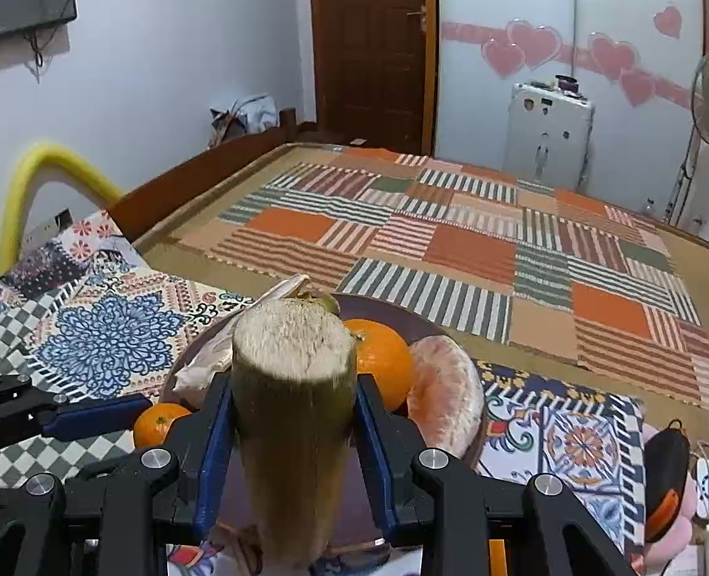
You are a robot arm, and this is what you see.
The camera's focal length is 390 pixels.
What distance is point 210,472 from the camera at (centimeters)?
7.2 cm.
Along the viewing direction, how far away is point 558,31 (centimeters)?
139.8 cm.
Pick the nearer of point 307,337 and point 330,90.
Point 307,337.
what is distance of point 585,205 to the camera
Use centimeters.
102.7 cm.
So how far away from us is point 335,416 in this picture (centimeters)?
9.7 cm.
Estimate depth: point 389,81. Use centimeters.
238.3 cm.
